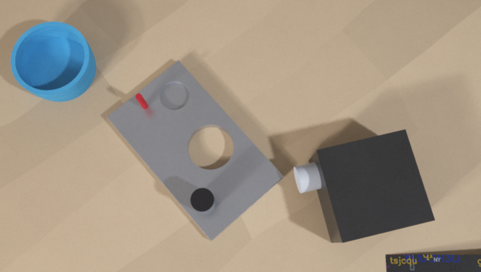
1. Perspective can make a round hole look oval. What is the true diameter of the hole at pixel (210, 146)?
About 38 mm.
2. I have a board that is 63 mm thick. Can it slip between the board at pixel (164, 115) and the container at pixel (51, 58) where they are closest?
No.
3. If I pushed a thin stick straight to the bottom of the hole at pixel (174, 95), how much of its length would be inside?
About 4 mm.
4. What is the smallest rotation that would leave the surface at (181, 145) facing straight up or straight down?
About 0 deg.
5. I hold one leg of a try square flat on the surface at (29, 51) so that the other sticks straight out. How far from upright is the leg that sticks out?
About 84 deg.
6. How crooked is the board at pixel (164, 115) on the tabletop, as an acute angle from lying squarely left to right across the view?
About 49 deg.
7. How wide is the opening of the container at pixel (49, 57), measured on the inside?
About 56 mm.
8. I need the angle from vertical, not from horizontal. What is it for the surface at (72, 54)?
About 90 deg.
